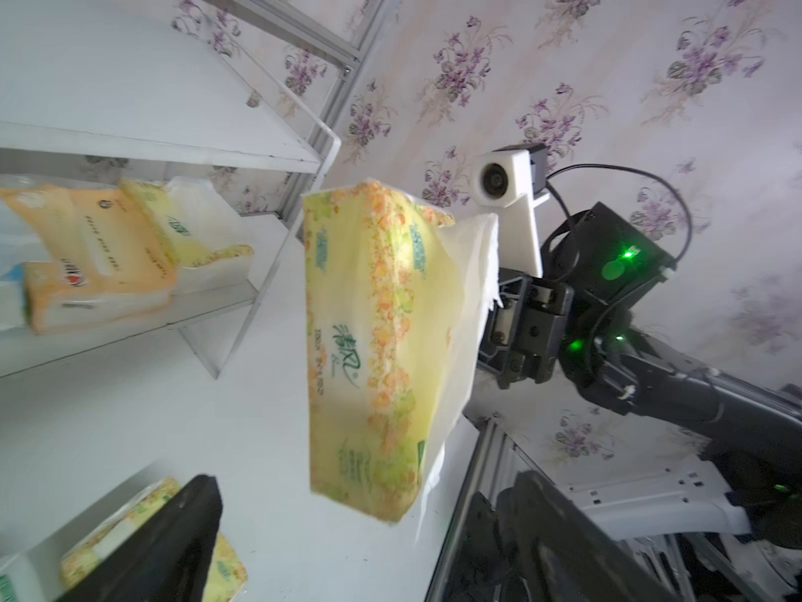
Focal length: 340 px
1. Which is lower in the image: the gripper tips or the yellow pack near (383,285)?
In the image, the gripper tips appear lower than the yellow pack near (383,285).
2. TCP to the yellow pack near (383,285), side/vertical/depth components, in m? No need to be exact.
In gripper coordinates, the offset from the fingertips to the yellow pack near (383,285) is 0.00 m to the right, 0.04 m up and 0.04 m forward.
